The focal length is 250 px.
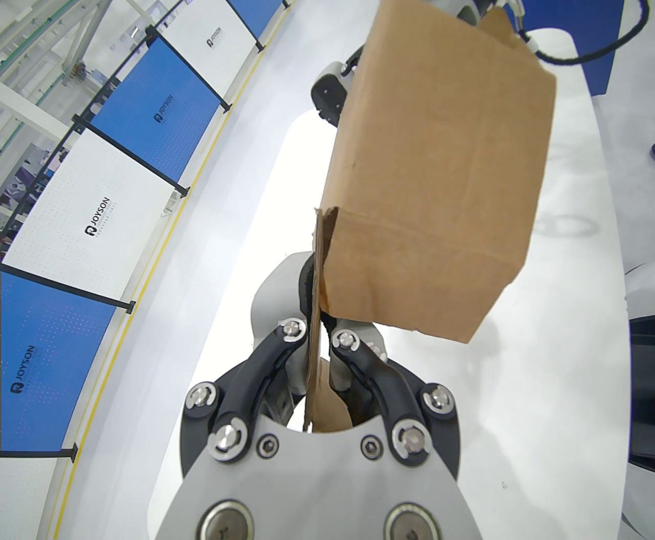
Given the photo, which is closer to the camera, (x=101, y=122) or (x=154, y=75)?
(x=101, y=122)

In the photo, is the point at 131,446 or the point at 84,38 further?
the point at 84,38

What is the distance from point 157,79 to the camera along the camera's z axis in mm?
2397

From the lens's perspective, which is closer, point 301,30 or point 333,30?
point 333,30

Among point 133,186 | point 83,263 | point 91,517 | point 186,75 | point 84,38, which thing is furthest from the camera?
point 84,38

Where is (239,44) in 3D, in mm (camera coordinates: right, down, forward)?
(-1030, -3045, 3053)

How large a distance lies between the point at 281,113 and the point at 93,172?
5.765ft

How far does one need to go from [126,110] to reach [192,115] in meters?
0.679

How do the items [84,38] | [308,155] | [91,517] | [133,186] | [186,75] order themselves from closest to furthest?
[308,155] → [91,517] → [133,186] → [186,75] → [84,38]

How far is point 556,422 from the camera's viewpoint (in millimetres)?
197

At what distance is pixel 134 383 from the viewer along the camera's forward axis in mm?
1753

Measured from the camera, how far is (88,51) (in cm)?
362.3

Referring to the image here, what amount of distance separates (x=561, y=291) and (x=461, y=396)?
0.477 ft

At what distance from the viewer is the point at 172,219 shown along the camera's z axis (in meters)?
2.520

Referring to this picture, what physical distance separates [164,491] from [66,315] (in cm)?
234.3

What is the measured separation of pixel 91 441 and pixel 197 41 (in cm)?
417.9

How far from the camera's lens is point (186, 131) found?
264.5 cm

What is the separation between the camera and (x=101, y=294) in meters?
2.072

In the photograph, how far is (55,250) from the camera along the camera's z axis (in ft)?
6.015

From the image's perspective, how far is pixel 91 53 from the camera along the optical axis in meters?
3.623

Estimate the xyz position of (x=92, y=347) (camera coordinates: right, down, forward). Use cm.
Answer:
(-196.4, 63.6, 202.9)

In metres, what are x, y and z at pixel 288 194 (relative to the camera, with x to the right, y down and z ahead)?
(-0.064, -0.180, 0.547)

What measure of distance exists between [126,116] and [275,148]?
5.117 feet
